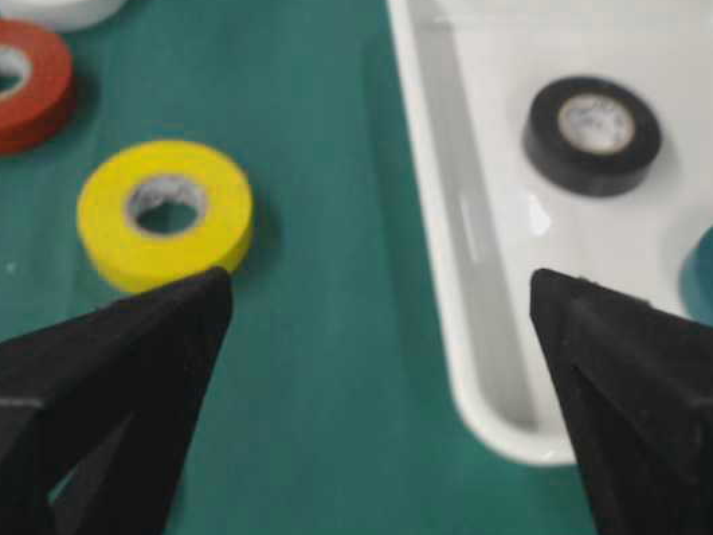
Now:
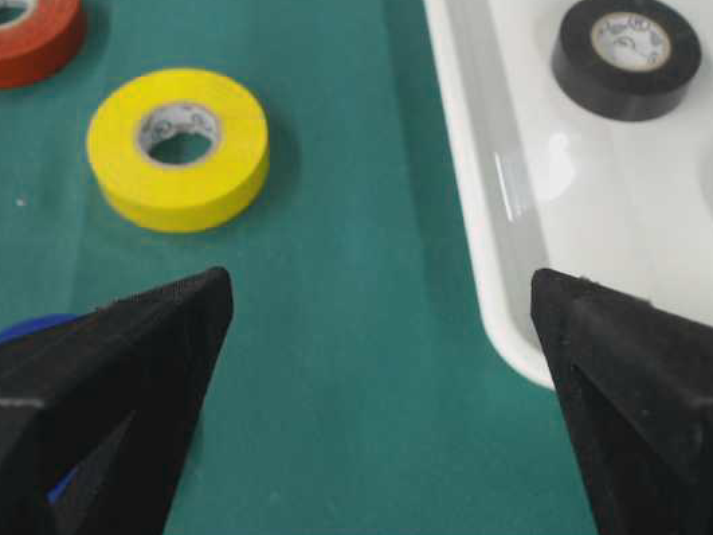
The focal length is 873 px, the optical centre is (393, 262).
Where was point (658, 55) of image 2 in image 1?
[622, 137]
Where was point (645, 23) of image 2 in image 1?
[610, 106]
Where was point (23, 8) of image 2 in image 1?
[17, 78]
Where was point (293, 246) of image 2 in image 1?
[274, 314]
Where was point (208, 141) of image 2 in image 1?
[194, 212]
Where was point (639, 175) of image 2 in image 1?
[604, 250]
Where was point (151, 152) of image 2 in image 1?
[139, 221]
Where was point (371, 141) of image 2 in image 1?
[350, 213]
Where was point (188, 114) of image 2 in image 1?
[176, 185]
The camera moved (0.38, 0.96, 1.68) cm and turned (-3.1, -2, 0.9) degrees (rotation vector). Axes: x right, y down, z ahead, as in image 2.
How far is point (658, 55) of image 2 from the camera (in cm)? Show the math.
Same point in image 1: (622, 137)
Lens distortion: small
Without the rotation = (622, 137) rotated by (3.1, 2, -0.9) degrees = (655, 83)
Disparity in y = 83 − 55 = 28 px
Pixels from centre = 83 − 262 = -179 px
Depth = (focal length × move down − pixels from centre × move ahead) / disparity = (873 × 0.96 − (-179) × 1.68) / 28 = (838.08 − (-300.72)) / 28 = 1138.8 / 28 = 40.7 cm
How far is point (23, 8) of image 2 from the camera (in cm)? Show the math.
Same point in image 1: (17, 78)
Lens distortion: small
Without the rotation = (17, 78) rotated by (3.1, 2, -0.9) degrees = (45, 37)
Disparity in y = 37 − 8 = 29 px
Pixels from centre = 37 − 262 = -225 px
Depth = (focal length × move down − pixels from centre × move ahead) / disparity = (873 × 0.96 − (-225) × 1.68) / 29 = (838.08 − (-378)) / 29 = 1216.08 / 29 = 41.9 cm
